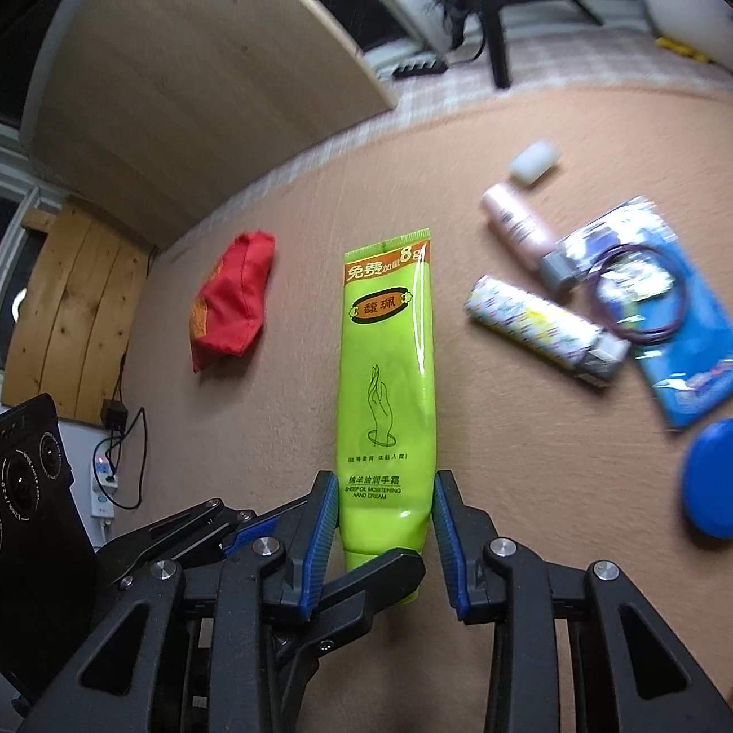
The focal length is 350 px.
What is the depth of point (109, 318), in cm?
55.2
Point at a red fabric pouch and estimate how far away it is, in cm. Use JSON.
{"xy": [229, 306], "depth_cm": 26.7}
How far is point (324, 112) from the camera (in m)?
0.279
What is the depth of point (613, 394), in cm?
13.4
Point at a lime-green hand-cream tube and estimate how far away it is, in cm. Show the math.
Position in the image: (385, 393)
Endpoints: (338, 400), (434, 400)
Size in the image = 434 - 338 = 96 px
Physical size ≈ 4.0 cm
Depth = focal length · physical size / size in the image = 350 · 4.0 / 96 = 14.6 cm
